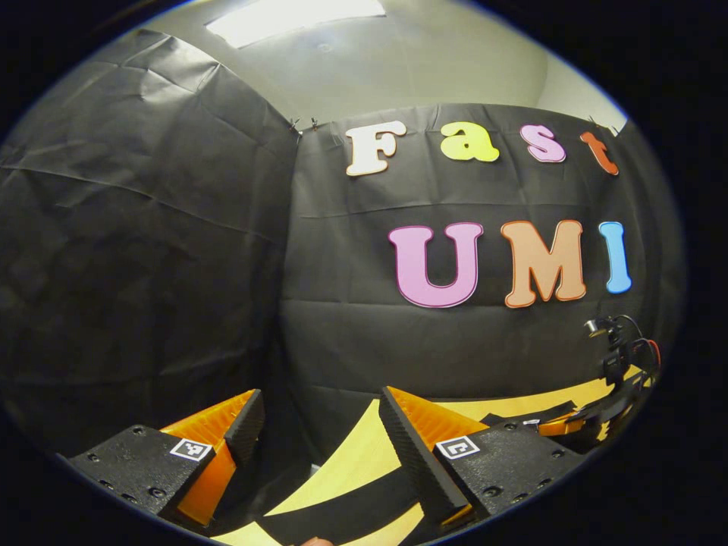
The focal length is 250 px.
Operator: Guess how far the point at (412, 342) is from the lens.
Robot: Approx. 0.729 meters
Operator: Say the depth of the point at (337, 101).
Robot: Approx. 1.686 meters
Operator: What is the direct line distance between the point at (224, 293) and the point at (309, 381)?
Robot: Approx. 0.511 meters
